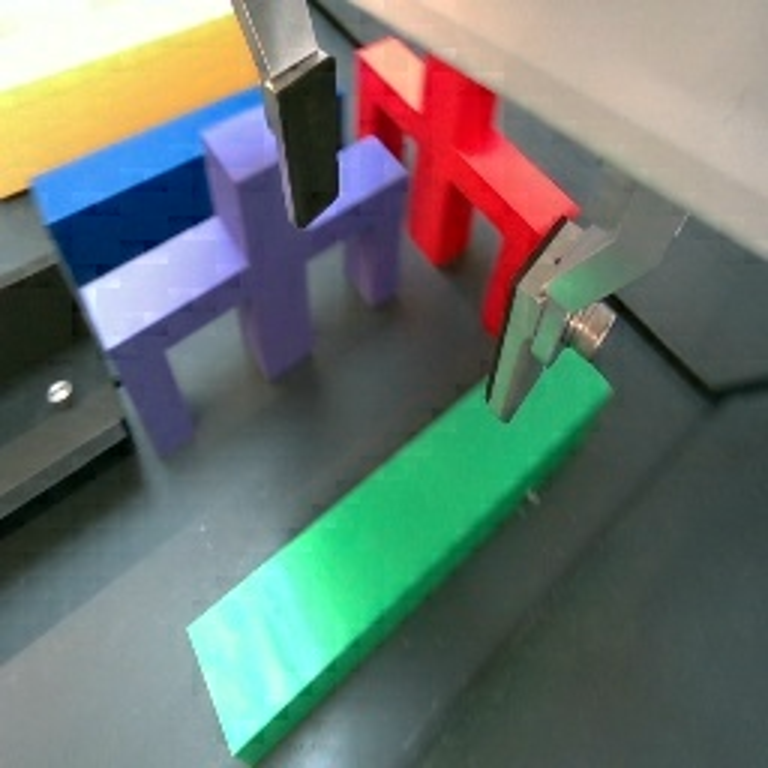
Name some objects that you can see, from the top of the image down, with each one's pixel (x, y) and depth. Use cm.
1. yellow block: [52, 118]; 30.6 cm
2. red block: [463, 163]; 25.2 cm
3. blue block: [118, 202]; 27.4 cm
4. purple block: [247, 259]; 20.5 cm
5. green rectangular block: [274, 646]; 16.7 cm

